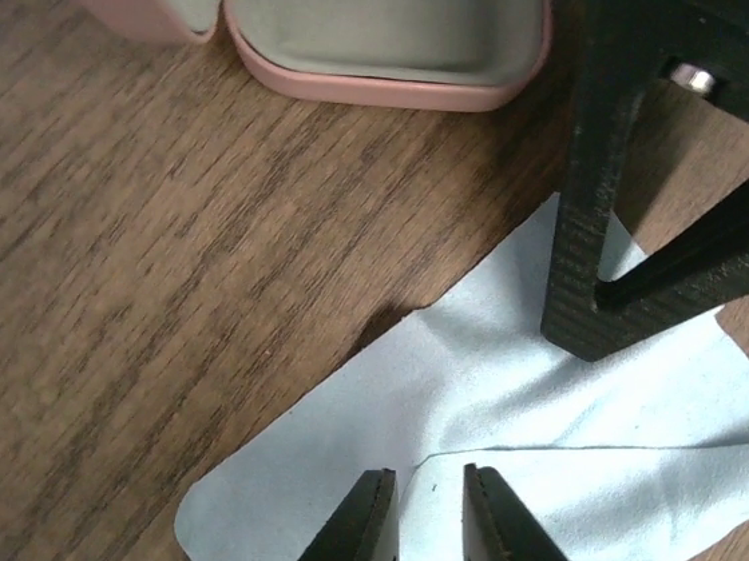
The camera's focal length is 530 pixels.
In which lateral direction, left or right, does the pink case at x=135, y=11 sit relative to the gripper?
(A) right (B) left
B
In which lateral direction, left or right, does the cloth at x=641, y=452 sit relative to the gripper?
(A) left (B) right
B
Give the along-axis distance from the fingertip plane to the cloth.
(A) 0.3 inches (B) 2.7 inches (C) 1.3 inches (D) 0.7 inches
C
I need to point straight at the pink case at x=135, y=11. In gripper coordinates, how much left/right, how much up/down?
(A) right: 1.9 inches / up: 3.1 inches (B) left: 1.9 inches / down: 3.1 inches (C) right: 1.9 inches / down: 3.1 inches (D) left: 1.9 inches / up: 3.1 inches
D
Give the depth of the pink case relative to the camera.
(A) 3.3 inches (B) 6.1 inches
A
